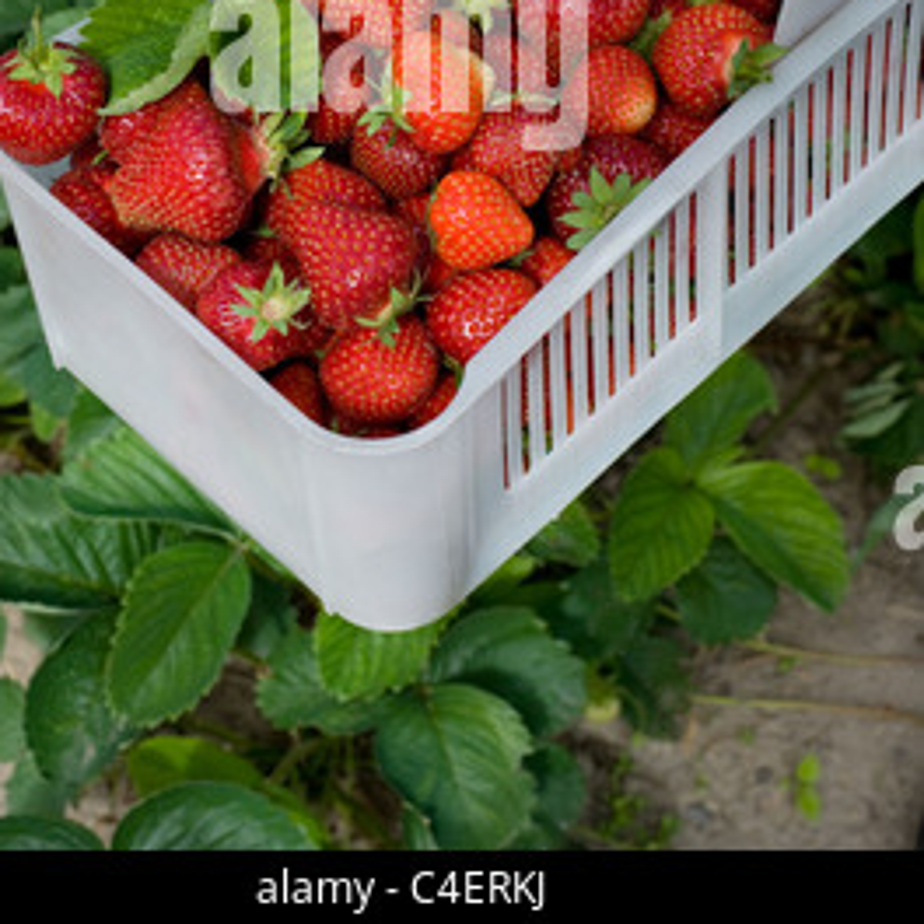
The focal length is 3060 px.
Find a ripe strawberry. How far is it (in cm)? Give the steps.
Pixel: (183, 173)
Edge pixels: (166, 229), (201, 85)
Apparent span = sqrt((201 - 166)^2 + (229 - 85)^2) = 148 px
Real span ≈ 3.5 cm
Depth = focal length * real span / apparent span = 3060 * 3.5 / 148 = 72.4 cm
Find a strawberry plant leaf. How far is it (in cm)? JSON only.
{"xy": [36, 547], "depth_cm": 85.6}
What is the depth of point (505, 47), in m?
0.751
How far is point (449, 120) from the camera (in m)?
0.734
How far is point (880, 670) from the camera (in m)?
0.933
